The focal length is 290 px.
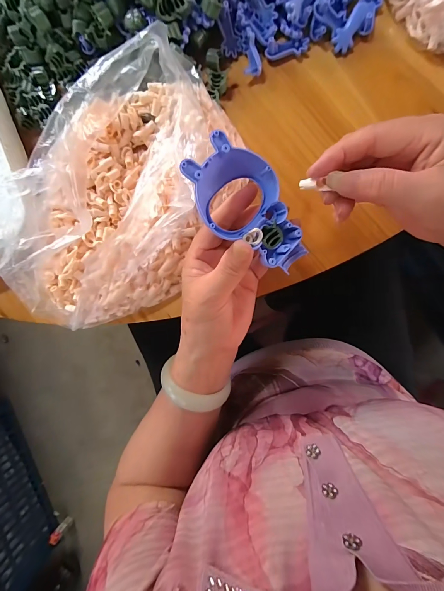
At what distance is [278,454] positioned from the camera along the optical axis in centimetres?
23.8

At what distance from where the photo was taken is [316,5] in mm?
254

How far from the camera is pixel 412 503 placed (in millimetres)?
192

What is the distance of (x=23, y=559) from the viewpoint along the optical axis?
3.318 ft

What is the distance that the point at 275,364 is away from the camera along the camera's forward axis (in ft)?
1.25

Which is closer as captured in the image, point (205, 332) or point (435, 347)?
point (205, 332)

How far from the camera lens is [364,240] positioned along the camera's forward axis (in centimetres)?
26.8

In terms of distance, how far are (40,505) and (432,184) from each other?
1569 millimetres

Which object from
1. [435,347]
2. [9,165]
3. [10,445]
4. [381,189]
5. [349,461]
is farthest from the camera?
[10,445]

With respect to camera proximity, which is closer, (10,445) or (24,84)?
(24,84)

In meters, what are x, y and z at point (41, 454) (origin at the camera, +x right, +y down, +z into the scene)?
(-0.740, 0.652, 1.182)

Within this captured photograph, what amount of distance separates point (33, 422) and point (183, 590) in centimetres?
131.3

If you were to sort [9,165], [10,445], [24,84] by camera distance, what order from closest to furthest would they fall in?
[9,165]
[24,84]
[10,445]

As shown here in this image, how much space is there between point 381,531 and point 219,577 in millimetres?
103

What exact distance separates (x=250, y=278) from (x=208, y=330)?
0.202ft

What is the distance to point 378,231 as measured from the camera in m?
0.27

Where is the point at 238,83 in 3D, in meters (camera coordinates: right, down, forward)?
(0.016, -0.208, 0.282)

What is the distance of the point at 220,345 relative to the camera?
242 mm

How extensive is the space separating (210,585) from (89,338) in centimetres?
108.1

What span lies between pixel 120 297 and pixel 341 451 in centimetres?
22.7

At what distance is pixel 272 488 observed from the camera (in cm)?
21.6

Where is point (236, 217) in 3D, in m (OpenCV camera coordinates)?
(0.011, -0.062, 0.227)
